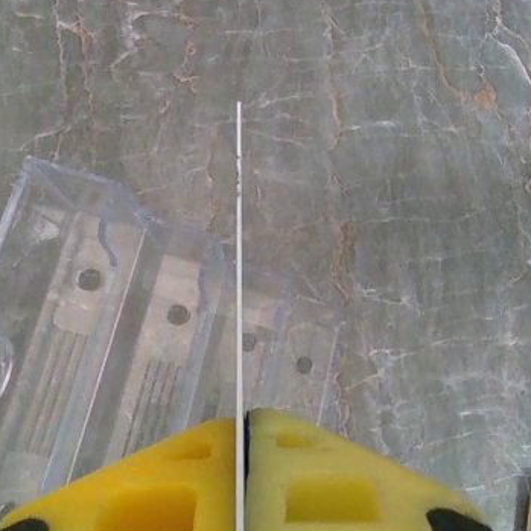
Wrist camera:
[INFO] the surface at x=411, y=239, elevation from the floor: 0 mm.
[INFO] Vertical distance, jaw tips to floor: 133 mm.
